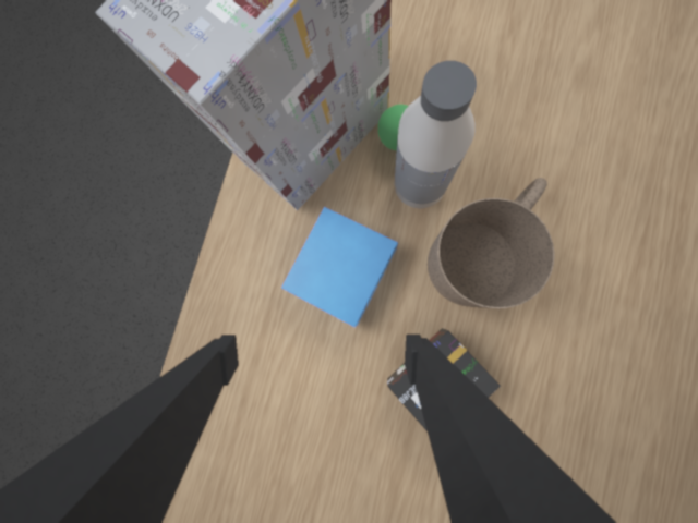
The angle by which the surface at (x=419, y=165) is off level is 89°.
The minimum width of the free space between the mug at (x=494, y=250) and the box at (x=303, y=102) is 12.6 cm.
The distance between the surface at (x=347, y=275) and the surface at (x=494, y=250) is 14.5 cm.
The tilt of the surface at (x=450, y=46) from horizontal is 0°.
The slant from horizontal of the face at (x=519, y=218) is 89°.
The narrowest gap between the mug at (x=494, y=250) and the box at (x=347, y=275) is 3.1 cm.
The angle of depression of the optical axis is 80°.
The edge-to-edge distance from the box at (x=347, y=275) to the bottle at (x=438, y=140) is 4.4 cm.
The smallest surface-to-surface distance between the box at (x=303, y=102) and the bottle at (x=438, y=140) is 5.1 cm.
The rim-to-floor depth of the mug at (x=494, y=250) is 7.2 cm.
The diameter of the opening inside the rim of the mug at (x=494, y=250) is 8.3 cm.
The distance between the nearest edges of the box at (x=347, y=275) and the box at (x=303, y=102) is 2.9 cm.
